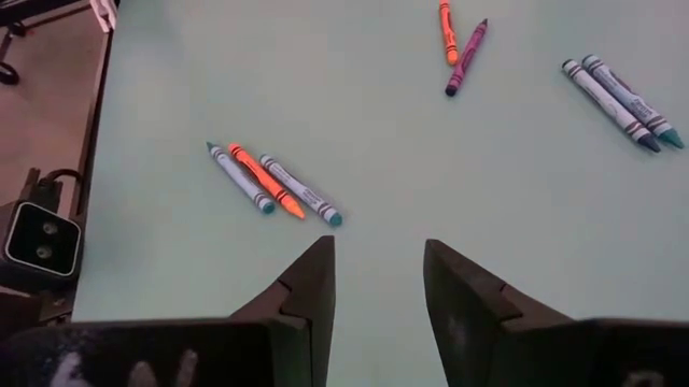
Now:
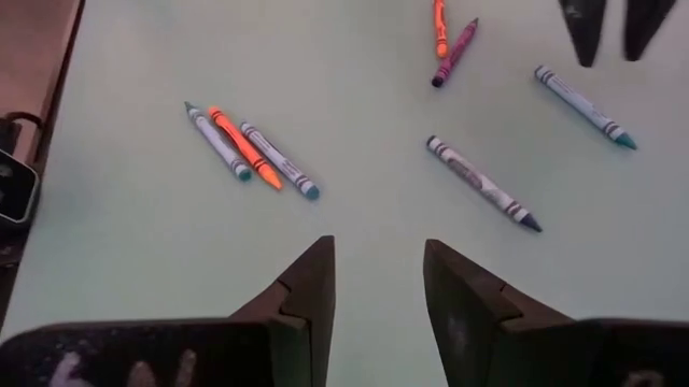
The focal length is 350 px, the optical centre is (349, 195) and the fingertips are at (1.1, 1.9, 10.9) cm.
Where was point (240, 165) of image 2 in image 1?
[263, 198]
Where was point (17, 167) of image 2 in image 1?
[61, 223]
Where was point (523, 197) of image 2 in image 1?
[546, 204]
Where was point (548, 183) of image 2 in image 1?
[573, 187]
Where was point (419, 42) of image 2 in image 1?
[428, 51]
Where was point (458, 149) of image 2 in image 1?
[476, 160]
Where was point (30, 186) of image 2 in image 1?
[75, 239]
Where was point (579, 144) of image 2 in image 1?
[607, 145]
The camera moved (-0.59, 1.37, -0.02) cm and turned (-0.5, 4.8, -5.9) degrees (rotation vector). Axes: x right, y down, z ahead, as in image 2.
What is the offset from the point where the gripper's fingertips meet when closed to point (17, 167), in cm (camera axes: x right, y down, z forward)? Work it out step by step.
Same point in image 1: (61, 223)
Lens distortion: small
Without the rotation = (61, 223) rotated by (0.5, -4.8, 5.9) degrees = (7, 188)
Shift in y = 188 - 167 = 21 px
Pixels from centre = 188 - 195 = -7 px
Depth = (focal length * move down - pixels from centre * move ahead) / shift = (350 * 1.37 - (-7) * (-0.02)) / 21 = (479.5 - 0.14) / 21 = 479.36 / 21 = 22.8 cm
Right of the camera ~ -21.9 cm
Down from the camera ~ -1.9 cm
Offset = (right, down, depth) - fingertips = (-21.9, -1.9, 22.8) - (1.1, 1.9, 10.9) = (-23.0, -3.8, 11.9) cm
Between the fingers? no
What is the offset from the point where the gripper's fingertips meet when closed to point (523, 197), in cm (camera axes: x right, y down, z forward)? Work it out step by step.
Same point in image 1: (546, 204)
Lens distortion: small
Without the rotation = (546, 204) rotated by (0.5, -4.8, 5.9) degrees = (507, 219)
Shift in y = 219 - 197 = 22 px
Pixels from centre = 219 - 195 = 24 px
Depth = (focal length * move down - pixels from centre * move ahead) / shift = (350 * 1.37 - 24 * (-0.02)) / 22 = (479.5 - (-0.48)) / 22 = 479.98 / 22 = 21.8 cm
Right of the camera = (x - centre x) * depth / focal length = (523 - 349) * 21.8 / 350 = 10.8 cm
Down from the camera = (y - centre y) * depth / focal length = (197 - 195) * 21.8 / 350 = 0.1 cm
Offset = (right, down, depth) - fingertips = (10.8, 0.1, 21.8) - (1.1, 1.9, 10.9) = (9.7, -1.8, 10.9) cm
Between the fingers? no
